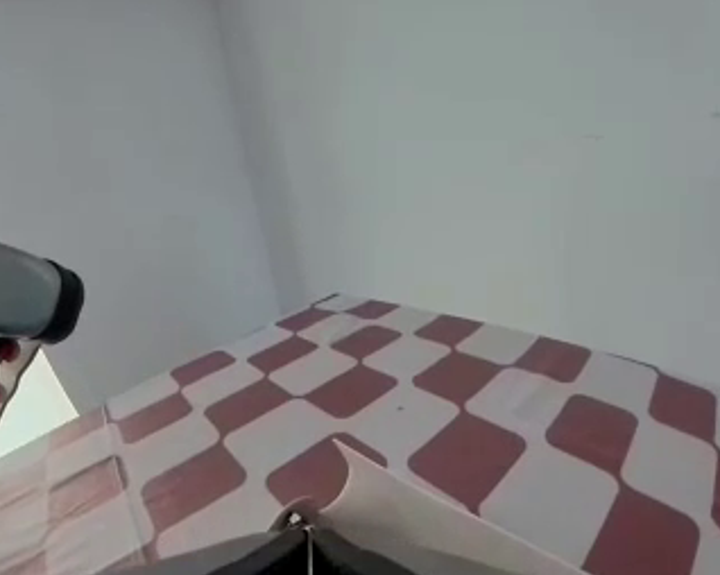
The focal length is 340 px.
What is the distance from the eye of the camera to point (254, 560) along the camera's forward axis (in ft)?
0.224

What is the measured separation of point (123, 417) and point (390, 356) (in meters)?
0.330

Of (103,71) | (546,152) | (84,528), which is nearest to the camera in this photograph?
(84,528)

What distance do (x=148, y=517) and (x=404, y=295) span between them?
42.80 inches

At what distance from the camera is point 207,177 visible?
1.366 metres

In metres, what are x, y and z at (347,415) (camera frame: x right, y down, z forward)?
(-0.010, 0.117, 0.299)

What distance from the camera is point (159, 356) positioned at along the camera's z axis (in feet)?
4.194

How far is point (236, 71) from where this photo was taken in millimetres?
1346

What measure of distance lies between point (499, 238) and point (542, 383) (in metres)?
0.712

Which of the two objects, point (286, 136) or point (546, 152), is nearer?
point (546, 152)

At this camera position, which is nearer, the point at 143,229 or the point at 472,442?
the point at 472,442

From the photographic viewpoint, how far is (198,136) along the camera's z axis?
4.296 ft

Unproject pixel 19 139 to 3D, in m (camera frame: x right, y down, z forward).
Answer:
(-1.080, -0.560, 0.792)

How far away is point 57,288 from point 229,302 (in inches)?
60.48

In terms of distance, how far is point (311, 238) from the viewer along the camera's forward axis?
1429 mm

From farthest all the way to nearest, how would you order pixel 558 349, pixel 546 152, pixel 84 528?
pixel 546 152
pixel 558 349
pixel 84 528

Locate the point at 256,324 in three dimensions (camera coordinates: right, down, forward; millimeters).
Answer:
(-516, 180, 1658)

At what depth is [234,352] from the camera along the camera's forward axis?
1.500 ft

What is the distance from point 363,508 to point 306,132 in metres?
1.287

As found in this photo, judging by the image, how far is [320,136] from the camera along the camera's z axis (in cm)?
121.4

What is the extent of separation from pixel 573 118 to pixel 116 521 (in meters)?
1.062

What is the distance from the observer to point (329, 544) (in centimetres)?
8.3

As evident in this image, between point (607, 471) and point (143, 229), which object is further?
point (143, 229)
